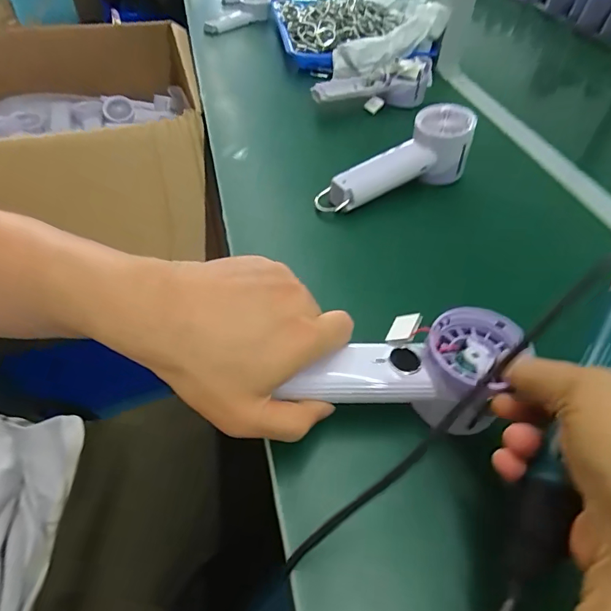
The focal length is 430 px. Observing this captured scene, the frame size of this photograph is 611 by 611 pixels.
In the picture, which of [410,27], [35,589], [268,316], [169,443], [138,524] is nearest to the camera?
[268,316]

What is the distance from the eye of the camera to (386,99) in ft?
2.168

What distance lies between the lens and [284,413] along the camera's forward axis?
24.4 cm

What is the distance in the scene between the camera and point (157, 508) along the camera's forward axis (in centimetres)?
44.4

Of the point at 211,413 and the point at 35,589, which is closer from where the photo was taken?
the point at 211,413

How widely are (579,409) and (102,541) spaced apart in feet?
1.442

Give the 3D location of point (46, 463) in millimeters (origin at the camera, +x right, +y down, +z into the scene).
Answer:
(-242, 150, 383)

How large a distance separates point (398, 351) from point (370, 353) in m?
0.019

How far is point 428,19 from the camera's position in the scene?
2.447ft

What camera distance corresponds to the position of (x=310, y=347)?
24.2cm

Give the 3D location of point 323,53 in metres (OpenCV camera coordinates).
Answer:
(0.028, -0.408, 0.751)

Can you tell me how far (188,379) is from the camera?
23.2 cm

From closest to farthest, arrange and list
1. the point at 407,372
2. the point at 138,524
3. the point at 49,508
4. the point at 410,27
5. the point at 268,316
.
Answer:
the point at 268,316 < the point at 407,372 < the point at 49,508 < the point at 138,524 < the point at 410,27

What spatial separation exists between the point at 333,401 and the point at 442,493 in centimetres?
8.7

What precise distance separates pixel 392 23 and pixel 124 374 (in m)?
0.770

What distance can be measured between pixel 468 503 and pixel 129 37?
1117 millimetres

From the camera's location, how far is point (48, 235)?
29.3 cm

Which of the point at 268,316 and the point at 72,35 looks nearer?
the point at 268,316

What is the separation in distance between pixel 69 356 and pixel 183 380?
1.929ft

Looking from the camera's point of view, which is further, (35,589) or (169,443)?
(169,443)

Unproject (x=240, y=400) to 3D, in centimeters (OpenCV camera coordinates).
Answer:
(-3.6, 5.4, 23.3)

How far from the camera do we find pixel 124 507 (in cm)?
43.5

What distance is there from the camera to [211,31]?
907mm
